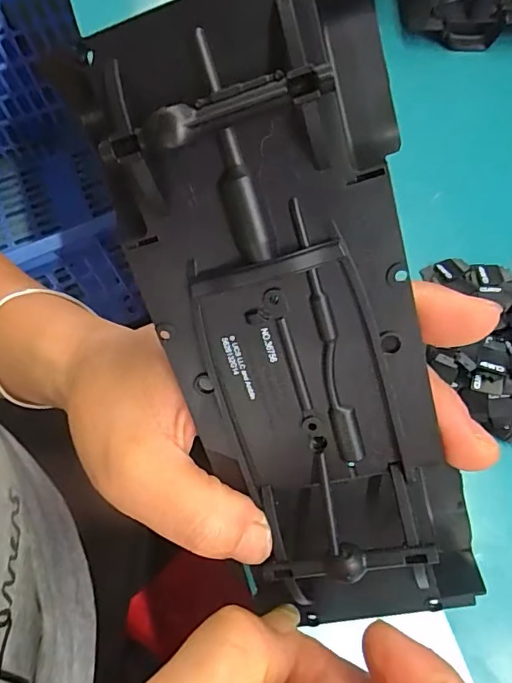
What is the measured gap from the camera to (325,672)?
147mm

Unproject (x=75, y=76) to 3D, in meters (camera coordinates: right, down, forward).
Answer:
(-0.380, -0.560, 1.036)

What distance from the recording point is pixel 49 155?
1.185m

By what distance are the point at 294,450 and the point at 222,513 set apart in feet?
0.092

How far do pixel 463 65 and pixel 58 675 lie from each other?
0.486 meters

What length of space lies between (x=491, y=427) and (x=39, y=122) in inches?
47.51

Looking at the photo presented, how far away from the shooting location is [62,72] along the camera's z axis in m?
1.031

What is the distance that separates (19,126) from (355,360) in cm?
124.9

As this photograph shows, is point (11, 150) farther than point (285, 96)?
Yes

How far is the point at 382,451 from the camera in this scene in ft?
0.466

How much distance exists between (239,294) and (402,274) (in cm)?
4.1

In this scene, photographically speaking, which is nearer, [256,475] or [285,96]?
[285,96]

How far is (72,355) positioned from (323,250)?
0.389 ft

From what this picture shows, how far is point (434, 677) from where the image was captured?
0.118m

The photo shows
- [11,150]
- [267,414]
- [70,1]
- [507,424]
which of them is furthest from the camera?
[11,150]

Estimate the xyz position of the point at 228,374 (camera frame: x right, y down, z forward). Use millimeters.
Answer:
(-8, 9, 138)

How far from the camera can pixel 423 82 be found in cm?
36.7

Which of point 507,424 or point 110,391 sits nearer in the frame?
point 110,391

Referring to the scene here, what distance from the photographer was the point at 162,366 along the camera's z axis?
148mm

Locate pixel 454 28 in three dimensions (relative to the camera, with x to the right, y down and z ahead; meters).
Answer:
(0.145, -0.228, 0.351)

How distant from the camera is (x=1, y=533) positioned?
214 millimetres

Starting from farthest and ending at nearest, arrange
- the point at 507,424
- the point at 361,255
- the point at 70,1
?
1. the point at 70,1
2. the point at 507,424
3. the point at 361,255

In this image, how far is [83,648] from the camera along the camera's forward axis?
305 mm
